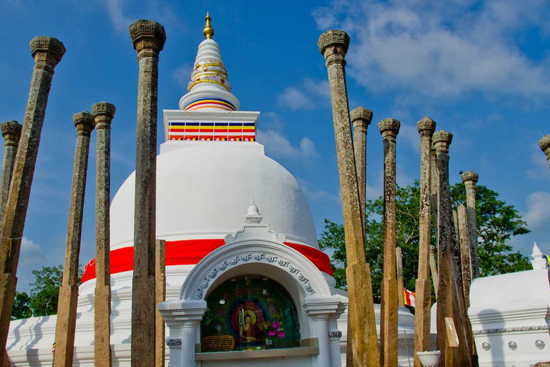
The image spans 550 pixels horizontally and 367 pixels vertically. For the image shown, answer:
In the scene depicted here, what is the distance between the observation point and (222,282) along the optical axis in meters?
9.18

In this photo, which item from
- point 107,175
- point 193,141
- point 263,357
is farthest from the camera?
point 193,141

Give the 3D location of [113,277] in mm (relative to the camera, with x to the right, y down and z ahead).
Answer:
(-4241, 2455, 13312)

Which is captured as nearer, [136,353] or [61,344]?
[136,353]

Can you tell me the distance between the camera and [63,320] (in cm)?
880

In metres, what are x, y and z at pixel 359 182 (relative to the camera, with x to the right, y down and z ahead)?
(1.55, -0.02, 9.32)

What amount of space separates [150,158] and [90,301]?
289 inches

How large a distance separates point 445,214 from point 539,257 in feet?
7.63

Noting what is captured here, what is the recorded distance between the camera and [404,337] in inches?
488

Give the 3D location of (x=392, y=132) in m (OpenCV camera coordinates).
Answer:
(2.39, -1.03, 10.30)

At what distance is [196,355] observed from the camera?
8000mm

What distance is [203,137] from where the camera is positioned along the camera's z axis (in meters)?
18.3

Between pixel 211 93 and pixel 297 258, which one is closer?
pixel 297 258

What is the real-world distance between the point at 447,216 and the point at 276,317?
421cm

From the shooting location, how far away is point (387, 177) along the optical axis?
991 cm

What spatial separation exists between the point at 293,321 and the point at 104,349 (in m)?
3.29

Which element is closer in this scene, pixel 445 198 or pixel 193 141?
pixel 445 198

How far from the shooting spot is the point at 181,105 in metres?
20.9

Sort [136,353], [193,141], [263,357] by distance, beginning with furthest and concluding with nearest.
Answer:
[193,141] > [263,357] > [136,353]

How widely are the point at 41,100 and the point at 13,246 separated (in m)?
2.28

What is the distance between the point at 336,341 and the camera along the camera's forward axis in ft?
28.3

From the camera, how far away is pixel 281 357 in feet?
27.6

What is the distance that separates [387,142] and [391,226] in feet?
6.29
